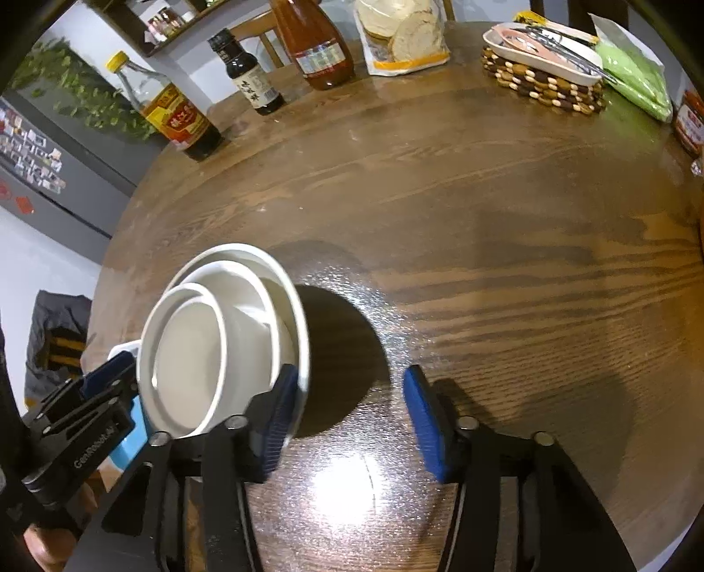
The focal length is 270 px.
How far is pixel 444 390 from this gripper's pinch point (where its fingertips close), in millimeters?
55

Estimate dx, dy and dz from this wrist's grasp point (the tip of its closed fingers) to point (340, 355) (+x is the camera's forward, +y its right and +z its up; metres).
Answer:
(0.039, -0.007, 0.002)

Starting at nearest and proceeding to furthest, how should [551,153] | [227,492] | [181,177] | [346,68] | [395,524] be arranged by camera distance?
[227,492]
[395,524]
[551,153]
[346,68]
[181,177]

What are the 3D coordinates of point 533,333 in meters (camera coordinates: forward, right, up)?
(0.131, 0.107, -0.019)

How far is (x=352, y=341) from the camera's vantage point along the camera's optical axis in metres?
0.17

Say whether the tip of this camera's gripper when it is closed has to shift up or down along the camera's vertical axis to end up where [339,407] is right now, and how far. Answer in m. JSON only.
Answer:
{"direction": "down", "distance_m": 0.029}

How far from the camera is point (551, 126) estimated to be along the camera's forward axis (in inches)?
6.39

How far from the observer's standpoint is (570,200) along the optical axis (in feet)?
0.46

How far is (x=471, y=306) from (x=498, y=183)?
0.10 metres

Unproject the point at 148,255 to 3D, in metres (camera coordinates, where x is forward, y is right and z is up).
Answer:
(0.311, -0.292, 0.066)

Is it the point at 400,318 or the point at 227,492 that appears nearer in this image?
the point at 227,492

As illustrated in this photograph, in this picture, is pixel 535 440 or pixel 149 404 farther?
pixel 149 404

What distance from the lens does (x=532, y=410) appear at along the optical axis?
11.8 centimetres

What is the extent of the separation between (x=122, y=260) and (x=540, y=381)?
579 millimetres

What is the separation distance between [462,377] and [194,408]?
157 mm

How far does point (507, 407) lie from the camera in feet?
0.41

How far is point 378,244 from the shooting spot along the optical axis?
7.22 inches

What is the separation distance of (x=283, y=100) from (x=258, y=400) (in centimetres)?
40.6

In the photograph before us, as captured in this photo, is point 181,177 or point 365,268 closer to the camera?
point 365,268

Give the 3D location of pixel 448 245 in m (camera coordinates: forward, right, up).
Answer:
(0.166, 0.064, 0.036)

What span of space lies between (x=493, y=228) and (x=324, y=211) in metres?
0.13

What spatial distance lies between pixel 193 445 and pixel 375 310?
5.04 inches

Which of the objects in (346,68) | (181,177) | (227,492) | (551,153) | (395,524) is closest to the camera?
(227,492)

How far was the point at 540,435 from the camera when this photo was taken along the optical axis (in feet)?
0.21

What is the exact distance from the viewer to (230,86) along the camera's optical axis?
976 mm

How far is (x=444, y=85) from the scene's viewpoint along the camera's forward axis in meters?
0.22

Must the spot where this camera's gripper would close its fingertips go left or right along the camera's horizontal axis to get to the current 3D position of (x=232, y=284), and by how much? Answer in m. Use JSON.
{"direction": "left", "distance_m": 0.069}
